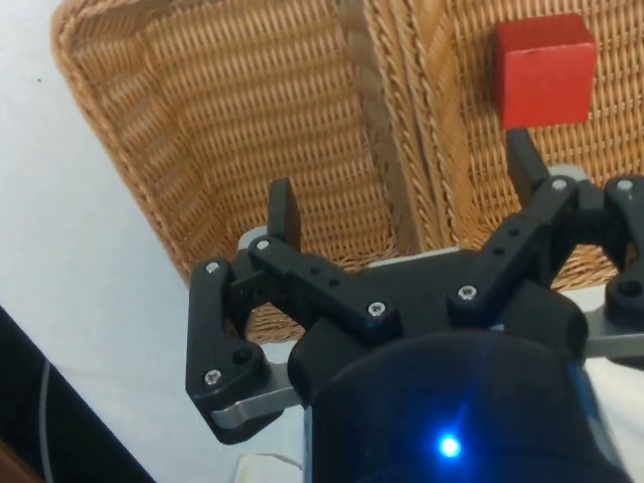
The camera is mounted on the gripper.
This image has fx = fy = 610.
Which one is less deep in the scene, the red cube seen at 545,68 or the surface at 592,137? That would be the red cube seen at 545,68.
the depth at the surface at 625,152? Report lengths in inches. Around 17.5 in.
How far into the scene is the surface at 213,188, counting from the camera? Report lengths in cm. The depth is 48.4 cm.
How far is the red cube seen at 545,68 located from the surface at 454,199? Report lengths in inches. I get 4.1 in.
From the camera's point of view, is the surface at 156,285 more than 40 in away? No.
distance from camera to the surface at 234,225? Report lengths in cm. That's 50.9 cm.
